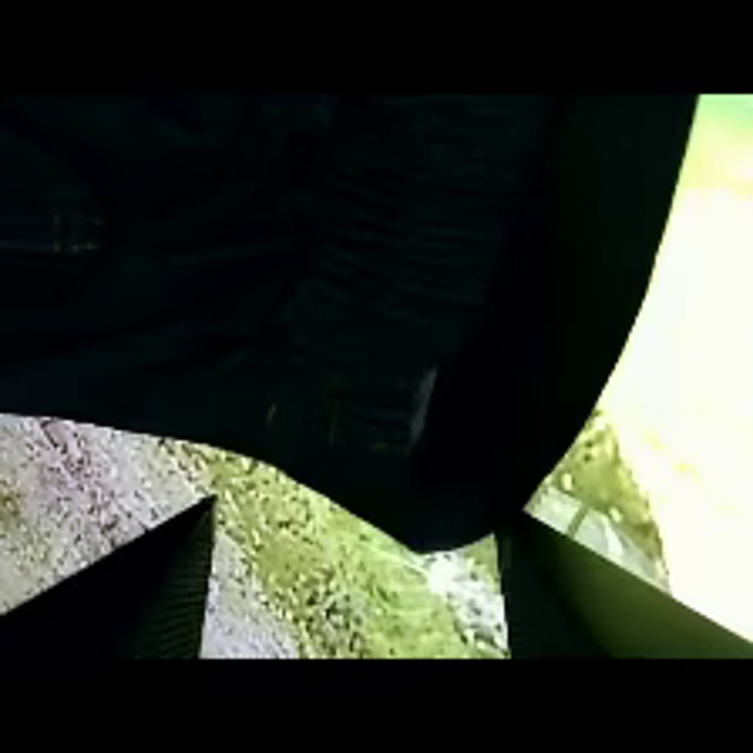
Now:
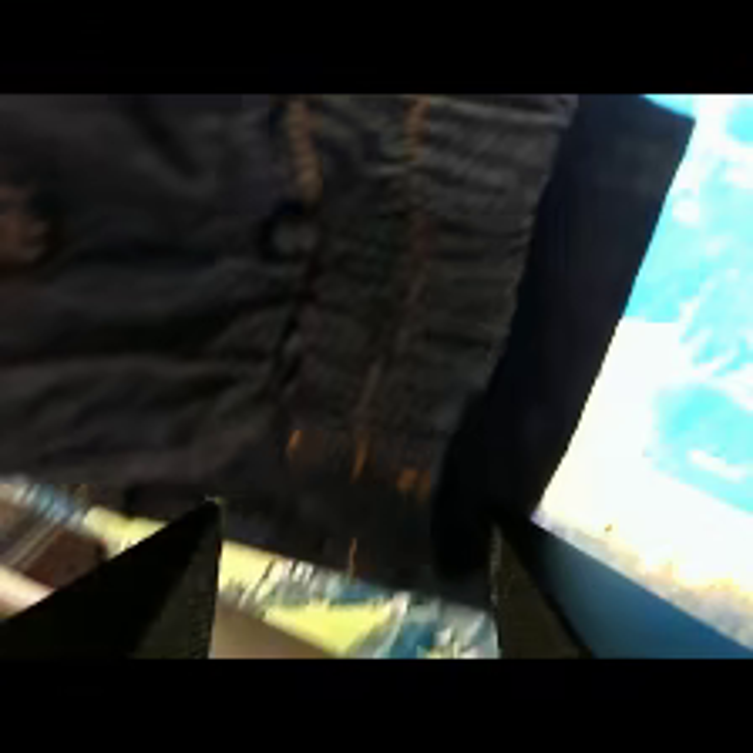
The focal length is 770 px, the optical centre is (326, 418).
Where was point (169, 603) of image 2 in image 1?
on the gripper
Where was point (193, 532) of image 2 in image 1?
on the gripper
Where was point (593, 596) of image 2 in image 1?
on the gripper
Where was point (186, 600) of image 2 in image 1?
on the gripper
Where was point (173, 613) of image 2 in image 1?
on the gripper
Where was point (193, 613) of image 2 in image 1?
on the gripper
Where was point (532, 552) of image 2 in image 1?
on the gripper
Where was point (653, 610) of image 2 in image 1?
on the gripper
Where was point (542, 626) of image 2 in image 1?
on the gripper
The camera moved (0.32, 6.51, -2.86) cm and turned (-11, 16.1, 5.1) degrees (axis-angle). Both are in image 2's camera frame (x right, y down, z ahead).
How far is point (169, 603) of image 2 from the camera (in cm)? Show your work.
In image 1: it moves with the camera, so can't triangulate
Estimated depth ≈ 12.6 cm
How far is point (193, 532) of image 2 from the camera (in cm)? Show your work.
In image 1: it moves with the camera, so can't triangulate
Estimated depth ≈ 14.5 cm
